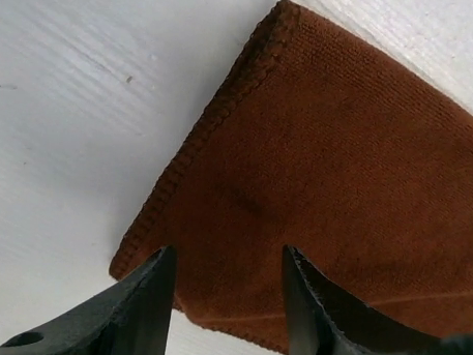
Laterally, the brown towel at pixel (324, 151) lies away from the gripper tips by 37 millimeters to the right.
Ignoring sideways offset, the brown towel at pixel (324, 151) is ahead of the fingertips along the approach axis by 34 millimeters.
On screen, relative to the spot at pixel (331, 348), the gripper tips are higher.
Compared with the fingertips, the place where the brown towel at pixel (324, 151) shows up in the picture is higher.
